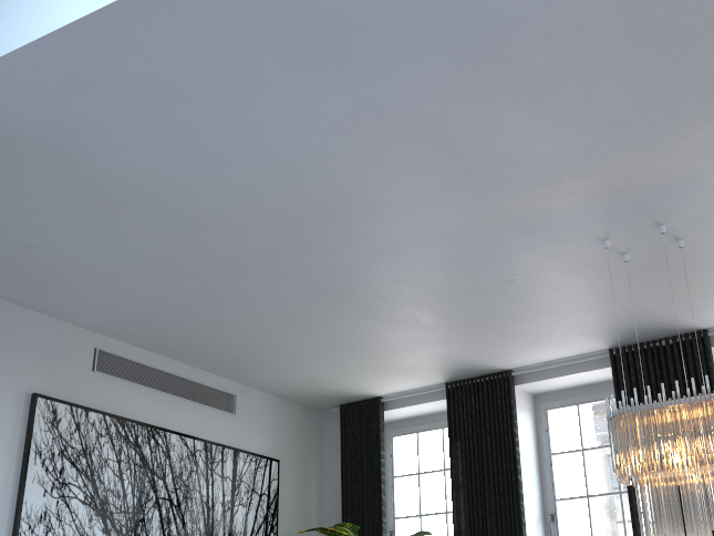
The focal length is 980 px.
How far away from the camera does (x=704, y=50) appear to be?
12.3 feet

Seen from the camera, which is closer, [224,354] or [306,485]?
[224,354]

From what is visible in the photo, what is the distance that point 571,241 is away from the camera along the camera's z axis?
5461 mm

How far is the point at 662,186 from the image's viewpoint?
4.83 m

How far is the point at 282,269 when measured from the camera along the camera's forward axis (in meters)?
5.81

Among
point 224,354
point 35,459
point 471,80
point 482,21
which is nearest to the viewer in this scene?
point 482,21

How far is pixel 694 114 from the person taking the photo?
4.19 meters

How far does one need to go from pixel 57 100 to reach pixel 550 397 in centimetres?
514

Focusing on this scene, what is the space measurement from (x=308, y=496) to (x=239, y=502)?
0.98m

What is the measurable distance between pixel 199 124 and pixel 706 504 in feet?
9.58

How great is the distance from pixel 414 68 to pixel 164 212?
5.91 feet

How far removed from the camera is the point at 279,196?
16.1 ft

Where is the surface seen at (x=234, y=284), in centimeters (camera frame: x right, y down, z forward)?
(-75, 10, 603)

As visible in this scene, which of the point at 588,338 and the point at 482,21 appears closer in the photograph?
the point at 482,21

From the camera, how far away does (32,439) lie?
6.21 m

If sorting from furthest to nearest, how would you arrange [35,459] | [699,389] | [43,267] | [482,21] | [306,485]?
[306,485], [699,389], [35,459], [43,267], [482,21]

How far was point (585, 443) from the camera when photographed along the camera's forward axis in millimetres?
7708

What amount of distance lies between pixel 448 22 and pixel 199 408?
4.80m

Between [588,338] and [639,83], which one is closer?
[639,83]

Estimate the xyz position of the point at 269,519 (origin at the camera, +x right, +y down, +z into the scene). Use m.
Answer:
(-0.71, 2.01, 8.04)

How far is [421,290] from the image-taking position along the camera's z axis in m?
6.15

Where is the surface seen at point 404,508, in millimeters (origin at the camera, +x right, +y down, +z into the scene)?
(404, 2052, 8593)

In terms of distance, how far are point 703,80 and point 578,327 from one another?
311 centimetres
